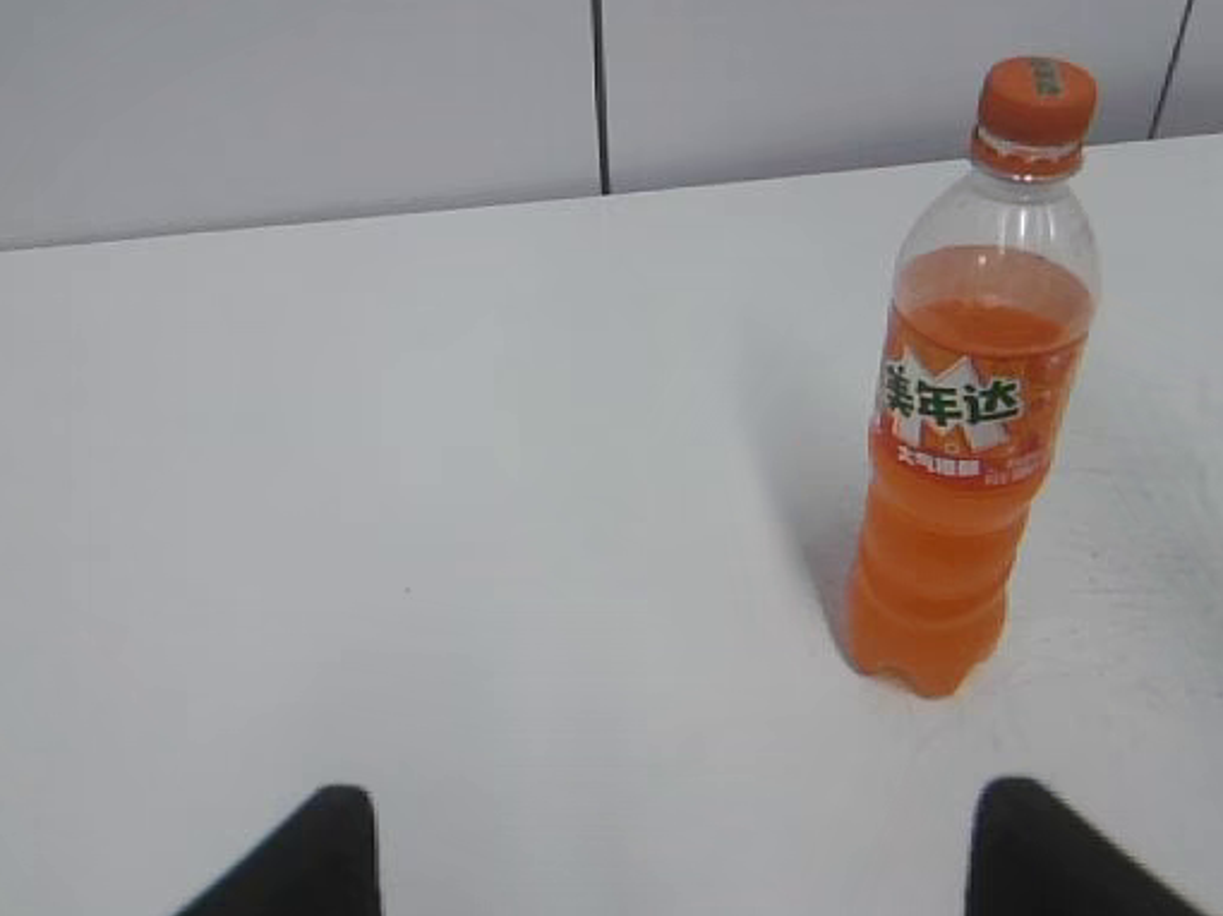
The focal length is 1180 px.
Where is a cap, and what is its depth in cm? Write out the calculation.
Position in the image: (1037, 99)
Opposite edges: (1019, 178), (1049, 59)
Size in the image = √((1049 − 1019)² + (178 − 59)²) = 123 px
Physical size ≈ 3.3 cm
Depth = focal length × physical size ÷ size in the image = 1180 × 3.3 ÷ 123 = 31.7 cm
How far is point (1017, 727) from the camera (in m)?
0.445
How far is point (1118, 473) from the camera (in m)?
0.549
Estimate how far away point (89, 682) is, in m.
0.465
